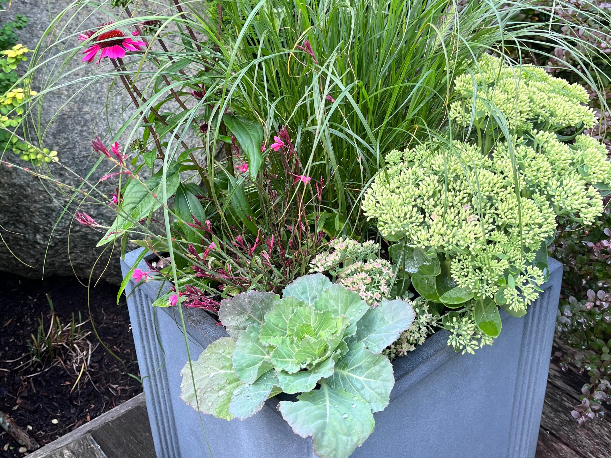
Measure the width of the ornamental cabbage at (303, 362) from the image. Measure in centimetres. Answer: 23.9 cm
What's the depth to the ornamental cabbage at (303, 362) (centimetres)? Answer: 98.8 cm
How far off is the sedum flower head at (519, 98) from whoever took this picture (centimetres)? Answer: 116.1 cm
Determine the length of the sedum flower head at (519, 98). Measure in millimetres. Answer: 188 mm
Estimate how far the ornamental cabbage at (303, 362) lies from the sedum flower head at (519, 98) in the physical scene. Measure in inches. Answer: 18.2 in
